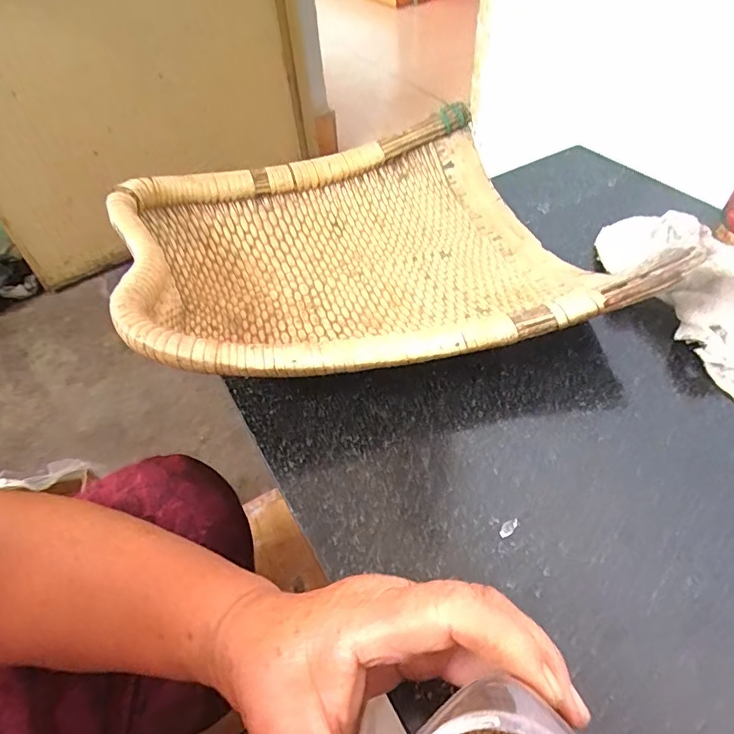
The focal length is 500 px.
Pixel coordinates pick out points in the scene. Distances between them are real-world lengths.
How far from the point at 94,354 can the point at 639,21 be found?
50.58 inches

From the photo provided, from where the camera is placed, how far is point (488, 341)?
1.178ft

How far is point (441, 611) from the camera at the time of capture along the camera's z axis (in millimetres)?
188

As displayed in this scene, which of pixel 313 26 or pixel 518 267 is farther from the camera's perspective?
pixel 313 26

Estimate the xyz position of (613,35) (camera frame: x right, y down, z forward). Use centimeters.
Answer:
(40.4, -54.3, 82.6)

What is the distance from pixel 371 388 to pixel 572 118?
759 mm

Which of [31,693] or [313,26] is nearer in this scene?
[31,693]

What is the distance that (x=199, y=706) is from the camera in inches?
14.83

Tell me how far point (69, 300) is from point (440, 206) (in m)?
1.224

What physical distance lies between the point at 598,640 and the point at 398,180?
0.496 meters

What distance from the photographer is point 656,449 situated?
1.131 ft

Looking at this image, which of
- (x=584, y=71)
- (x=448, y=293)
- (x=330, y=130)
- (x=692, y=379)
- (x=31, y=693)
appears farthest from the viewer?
(x=330, y=130)

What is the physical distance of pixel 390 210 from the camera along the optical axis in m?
0.573

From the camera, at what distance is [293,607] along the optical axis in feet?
0.755

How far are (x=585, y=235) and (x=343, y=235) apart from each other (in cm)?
25.6

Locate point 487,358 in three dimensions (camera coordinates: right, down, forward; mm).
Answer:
(101, -7, 422)

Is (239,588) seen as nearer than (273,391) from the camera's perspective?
Yes

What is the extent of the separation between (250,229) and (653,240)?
0.408 m

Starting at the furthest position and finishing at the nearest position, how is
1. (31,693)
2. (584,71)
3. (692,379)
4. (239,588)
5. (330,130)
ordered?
(330,130) → (584,71) → (692,379) → (31,693) → (239,588)

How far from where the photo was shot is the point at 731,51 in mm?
850

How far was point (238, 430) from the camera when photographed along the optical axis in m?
1.028

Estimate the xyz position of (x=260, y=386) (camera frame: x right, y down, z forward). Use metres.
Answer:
(-0.089, 0.016, 0.421)

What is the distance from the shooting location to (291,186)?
578mm
